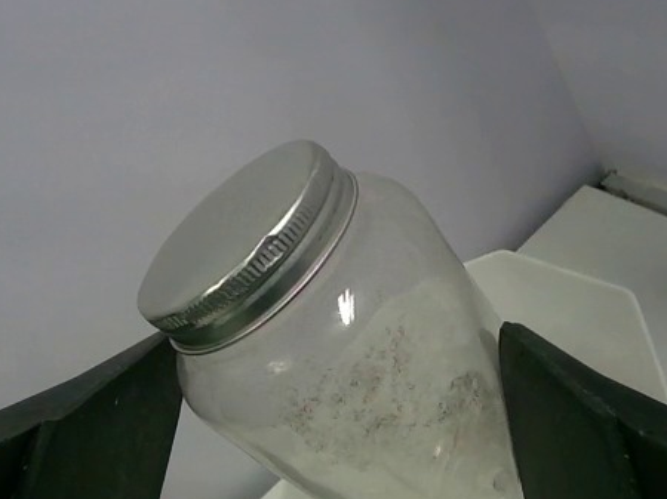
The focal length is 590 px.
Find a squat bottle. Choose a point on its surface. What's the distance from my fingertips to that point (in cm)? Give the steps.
Where the fingertips would meet: at (344, 339), depth ~ 14.9 cm
Squat bottle: at (347, 378), depth ~ 12.2 cm
Forward = object depth - fingertip depth = 12.2 - 14.9 = -2.7 cm
Right of the fingertips ~ 0.2 cm
Down from the fingertips ~ 0.5 cm
Straight-line distance = sqrt(forward**2 + right**2 + down**2) = sqrt((-2.7)**2 + 0.2**2 + 0.5**2) = 2.8 cm
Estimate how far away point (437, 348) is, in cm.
13.0
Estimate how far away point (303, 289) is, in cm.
11.8
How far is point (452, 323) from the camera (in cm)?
13.3
